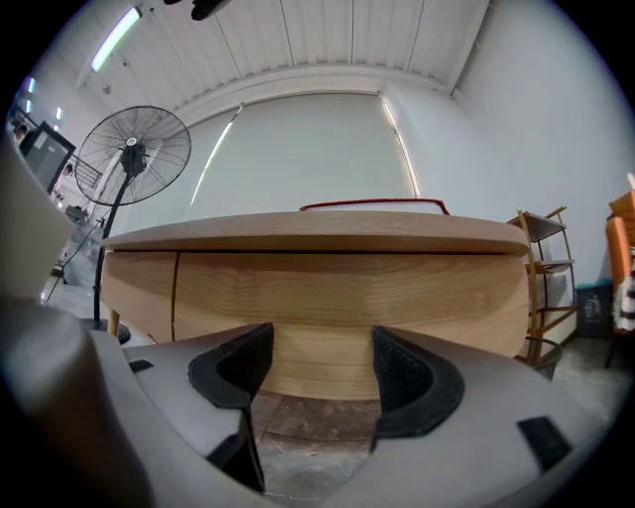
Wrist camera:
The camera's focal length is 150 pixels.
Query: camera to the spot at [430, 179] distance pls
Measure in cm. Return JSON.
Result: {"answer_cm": 75.8}
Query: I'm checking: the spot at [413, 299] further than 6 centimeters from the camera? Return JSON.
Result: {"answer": true}
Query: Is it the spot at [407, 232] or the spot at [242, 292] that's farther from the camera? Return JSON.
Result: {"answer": "spot at [242, 292]"}
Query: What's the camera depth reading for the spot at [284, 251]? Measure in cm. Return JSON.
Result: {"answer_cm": 11.3}
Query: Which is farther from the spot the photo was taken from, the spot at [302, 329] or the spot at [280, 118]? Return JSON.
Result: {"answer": "spot at [280, 118]"}
